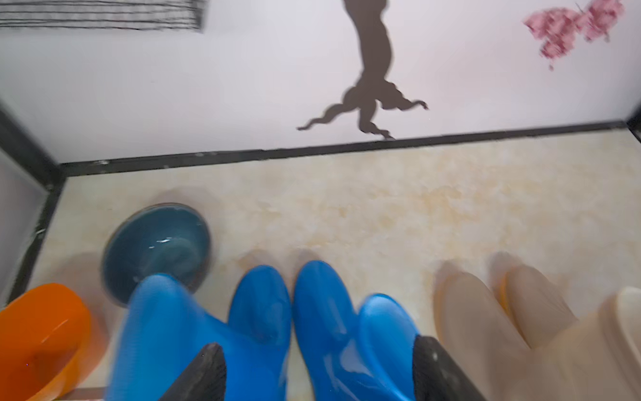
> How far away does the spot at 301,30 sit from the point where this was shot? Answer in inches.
~18.1 in.
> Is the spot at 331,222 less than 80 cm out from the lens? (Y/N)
Y.
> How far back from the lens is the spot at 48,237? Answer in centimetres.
~49.8 cm.
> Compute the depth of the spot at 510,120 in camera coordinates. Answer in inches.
~27.0 in.
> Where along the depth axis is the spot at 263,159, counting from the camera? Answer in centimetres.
~61.6 cm.
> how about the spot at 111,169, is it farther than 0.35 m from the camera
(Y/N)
Y.
